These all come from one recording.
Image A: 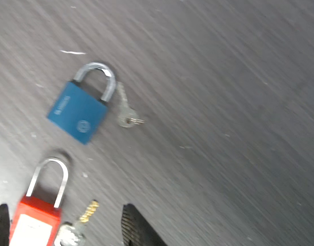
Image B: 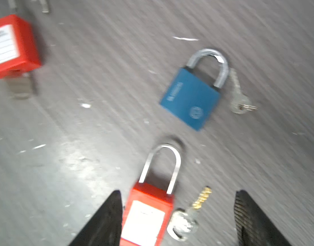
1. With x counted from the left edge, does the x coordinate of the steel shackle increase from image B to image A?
No.
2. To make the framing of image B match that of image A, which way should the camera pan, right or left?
Right.
